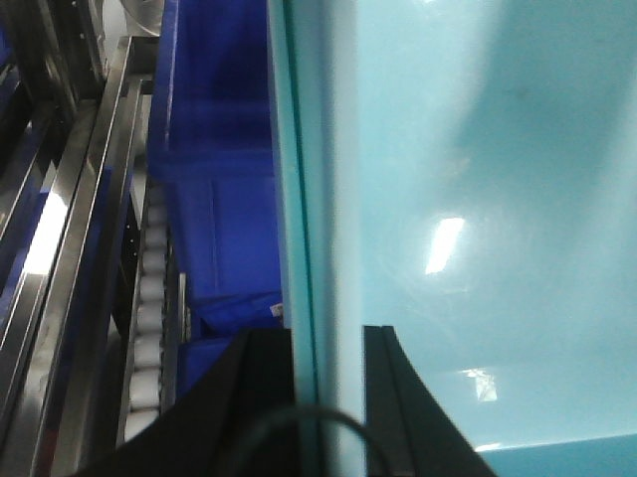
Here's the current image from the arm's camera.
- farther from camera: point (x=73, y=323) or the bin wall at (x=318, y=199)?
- Point (x=73, y=323).
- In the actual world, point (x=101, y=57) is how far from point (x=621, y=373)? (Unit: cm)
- Around 79.7 centimeters.
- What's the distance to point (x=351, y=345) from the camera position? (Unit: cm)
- Around 8.1 centimeters.
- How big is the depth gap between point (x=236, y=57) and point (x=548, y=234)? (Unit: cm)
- Around 56.0 centimeters.
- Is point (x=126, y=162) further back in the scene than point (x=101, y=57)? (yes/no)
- No.
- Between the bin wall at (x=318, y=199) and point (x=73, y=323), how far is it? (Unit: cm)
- Around 43.7 centimeters.
